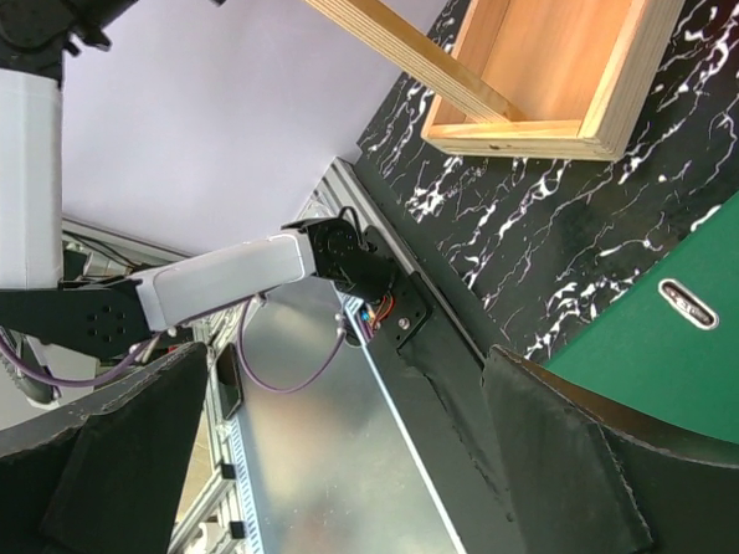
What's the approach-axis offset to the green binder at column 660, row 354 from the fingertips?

Approx. 8.8cm.

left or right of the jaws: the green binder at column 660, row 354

Pretty sure it's right.

